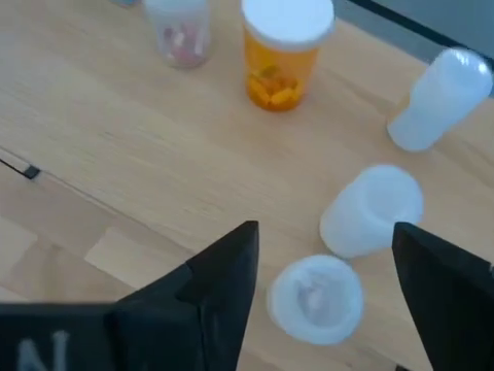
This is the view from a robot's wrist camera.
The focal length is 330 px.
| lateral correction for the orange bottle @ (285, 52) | left |
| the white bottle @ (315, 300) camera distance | 12.1cm |
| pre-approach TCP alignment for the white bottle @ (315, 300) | left 0.3cm, down 2.6cm |
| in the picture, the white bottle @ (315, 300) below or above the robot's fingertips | below |
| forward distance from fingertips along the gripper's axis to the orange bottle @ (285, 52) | 7.8cm |
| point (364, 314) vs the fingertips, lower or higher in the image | lower |
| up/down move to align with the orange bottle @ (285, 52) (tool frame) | up 5.8cm |
